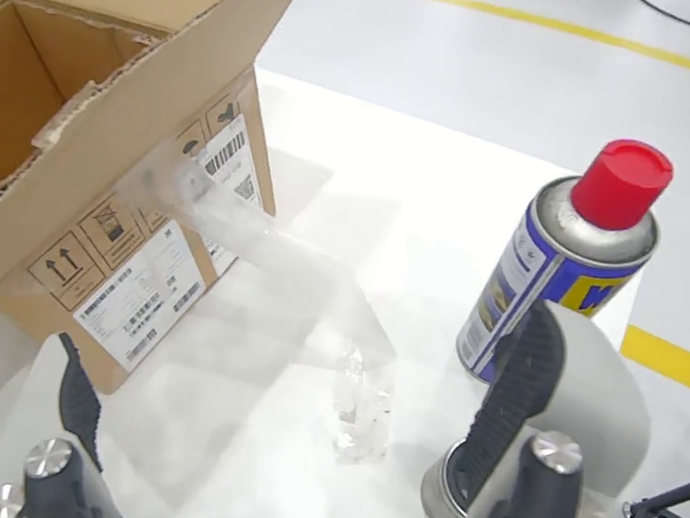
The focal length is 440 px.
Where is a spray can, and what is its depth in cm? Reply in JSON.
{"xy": [588, 231], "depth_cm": 20.6}
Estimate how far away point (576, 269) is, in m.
0.211
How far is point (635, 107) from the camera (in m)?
1.535
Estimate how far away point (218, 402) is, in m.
0.356
